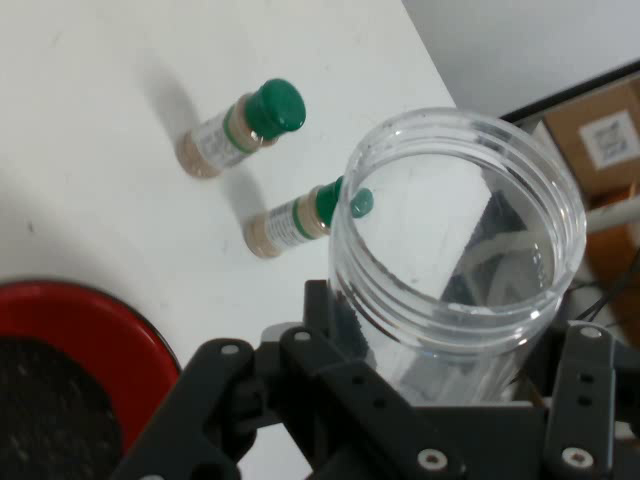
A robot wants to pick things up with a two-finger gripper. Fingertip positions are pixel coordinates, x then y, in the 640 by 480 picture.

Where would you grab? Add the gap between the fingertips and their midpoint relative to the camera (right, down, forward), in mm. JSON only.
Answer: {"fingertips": [[233, 81], [279, 159]], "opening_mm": 59, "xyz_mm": [-43, -80, 411]}

